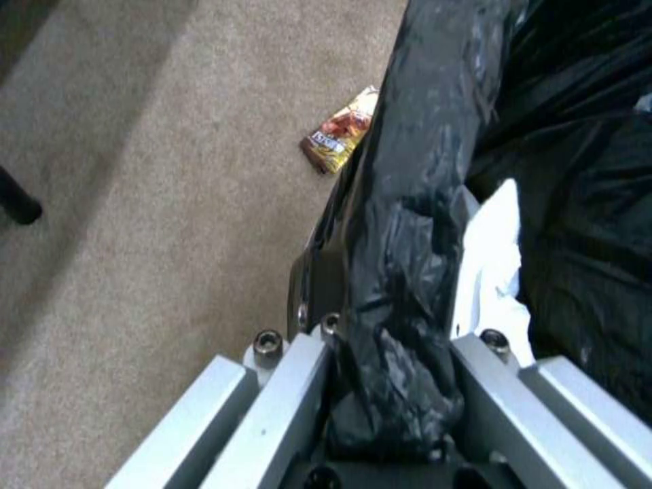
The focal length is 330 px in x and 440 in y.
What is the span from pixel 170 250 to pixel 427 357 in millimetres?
449

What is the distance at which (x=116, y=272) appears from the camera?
16.91 inches

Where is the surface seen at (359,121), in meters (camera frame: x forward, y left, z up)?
(0.591, -0.061, 0.164)

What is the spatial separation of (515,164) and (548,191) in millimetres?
23

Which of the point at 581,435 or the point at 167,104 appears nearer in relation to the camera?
the point at 581,435

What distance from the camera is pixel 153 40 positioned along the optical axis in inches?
20.94

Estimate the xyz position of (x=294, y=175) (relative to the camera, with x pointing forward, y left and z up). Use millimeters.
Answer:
(543, 50, 84)

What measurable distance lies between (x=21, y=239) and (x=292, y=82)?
0.42 metres

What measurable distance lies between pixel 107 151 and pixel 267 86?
0.26 meters

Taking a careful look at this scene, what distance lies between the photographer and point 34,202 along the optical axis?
41.6 centimetres

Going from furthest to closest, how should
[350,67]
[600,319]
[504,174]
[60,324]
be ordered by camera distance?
[350,67] → [60,324] → [504,174] → [600,319]

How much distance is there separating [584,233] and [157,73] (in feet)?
1.85

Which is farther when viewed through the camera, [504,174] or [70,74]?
[70,74]

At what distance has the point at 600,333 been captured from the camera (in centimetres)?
18.6

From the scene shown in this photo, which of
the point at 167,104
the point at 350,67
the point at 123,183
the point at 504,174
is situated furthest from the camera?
the point at 350,67

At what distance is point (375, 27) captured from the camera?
686 mm

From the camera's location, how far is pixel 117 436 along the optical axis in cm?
38.1

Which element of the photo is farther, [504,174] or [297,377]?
[504,174]

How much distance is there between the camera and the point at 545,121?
19.6 centimetres

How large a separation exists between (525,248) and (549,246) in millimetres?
14

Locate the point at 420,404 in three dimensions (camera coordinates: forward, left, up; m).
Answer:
(0.071, -0.020, -0.026)

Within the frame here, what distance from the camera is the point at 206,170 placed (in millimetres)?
502

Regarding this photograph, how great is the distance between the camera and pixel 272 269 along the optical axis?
491 mm
